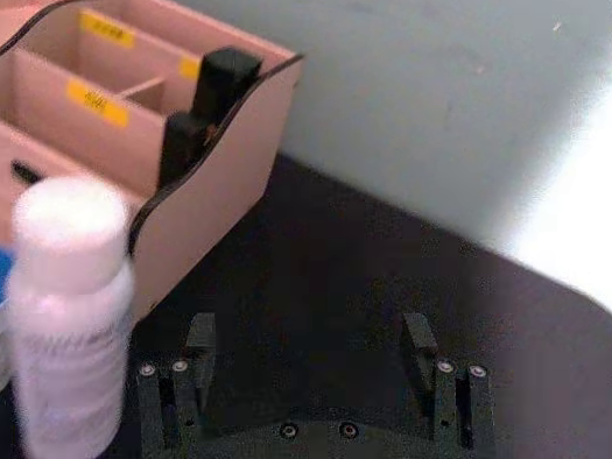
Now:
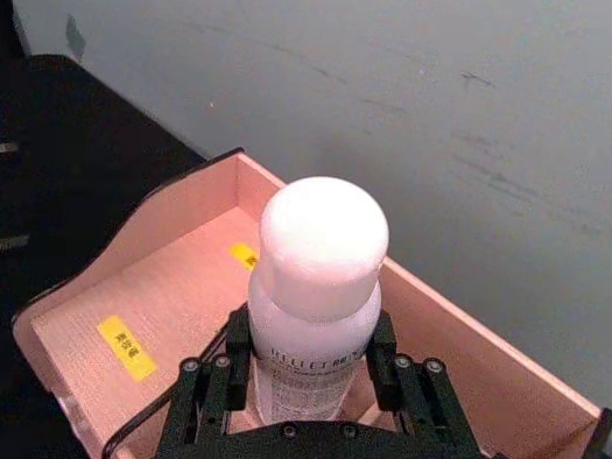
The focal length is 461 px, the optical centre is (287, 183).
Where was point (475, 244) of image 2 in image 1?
hidden
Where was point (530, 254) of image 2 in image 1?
[268, 29]
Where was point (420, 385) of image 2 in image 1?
on the gripper
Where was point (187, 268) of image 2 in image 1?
out of view
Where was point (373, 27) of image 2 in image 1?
out of view
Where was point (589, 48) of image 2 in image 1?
out of view
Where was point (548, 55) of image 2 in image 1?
out of view
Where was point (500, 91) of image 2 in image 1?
out of view
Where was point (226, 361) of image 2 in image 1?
on the gripper
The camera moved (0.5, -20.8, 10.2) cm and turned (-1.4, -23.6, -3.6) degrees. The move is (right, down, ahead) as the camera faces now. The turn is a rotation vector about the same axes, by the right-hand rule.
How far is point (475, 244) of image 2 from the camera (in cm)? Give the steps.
Same point in image 1: hidden, so can't triangulate
Depth ≈ 34.7 cm
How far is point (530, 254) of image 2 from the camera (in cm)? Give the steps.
Same point in image 1: (268, 29)
Lens distortion: small
With the camera's turn undone = (268, 29) rotated by (1.4, 23.6, 3.6) degrees = (478, 9)
Shift in y = 9 - 254 = -245 px
Pixels from centre = 9 - 183 = -174 px
Depth = (focal length · move down - pixels from centre · move ahead) / shift = (461 · (-20.8) - (-174) · 10.2) / (-245) = (-9588.8 - (-1774.8)) / (-245) = -7814 / (-245) = 31.9 cm
